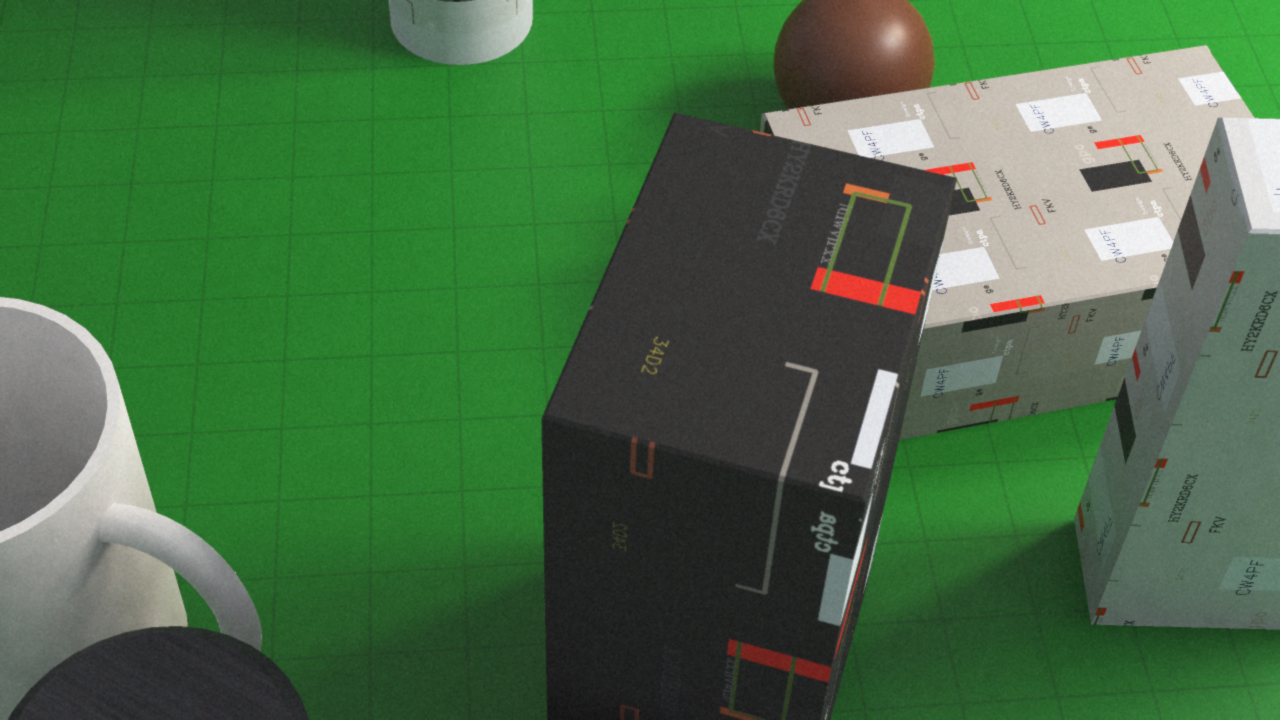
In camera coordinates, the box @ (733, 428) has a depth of 38.0 cm.
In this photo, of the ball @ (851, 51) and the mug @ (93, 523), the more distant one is the ball.
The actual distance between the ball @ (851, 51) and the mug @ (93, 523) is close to 31.0 cm.
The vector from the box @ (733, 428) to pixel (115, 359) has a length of 29.6 cm.
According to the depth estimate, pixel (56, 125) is 67.6 cm from the camera.
